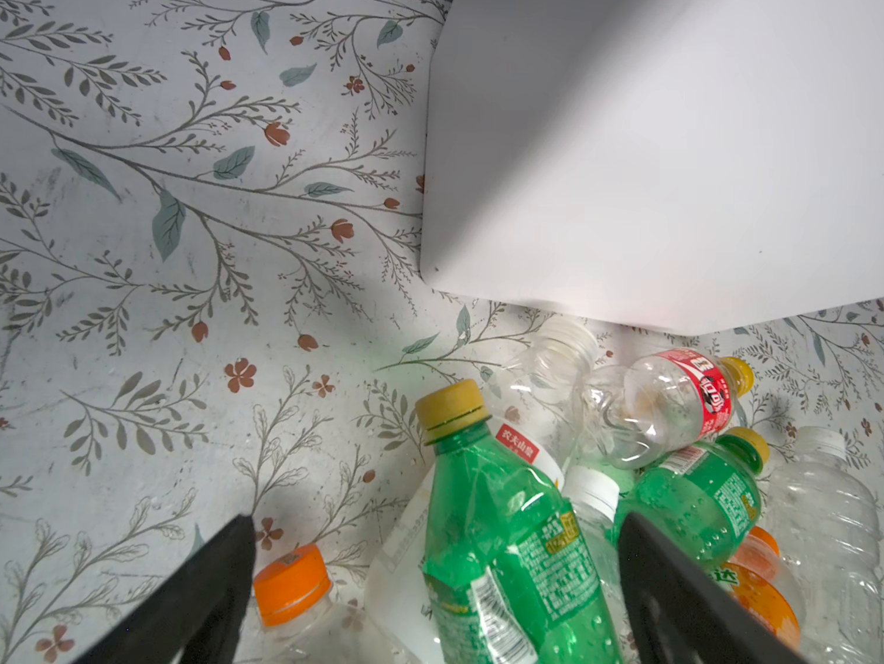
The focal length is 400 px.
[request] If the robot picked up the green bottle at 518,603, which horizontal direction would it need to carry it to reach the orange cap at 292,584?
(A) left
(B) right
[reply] A
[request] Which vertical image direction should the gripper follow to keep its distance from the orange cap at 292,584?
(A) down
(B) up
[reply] B
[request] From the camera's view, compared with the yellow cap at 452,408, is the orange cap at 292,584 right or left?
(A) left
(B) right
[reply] A
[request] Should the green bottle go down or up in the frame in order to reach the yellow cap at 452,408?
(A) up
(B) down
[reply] A
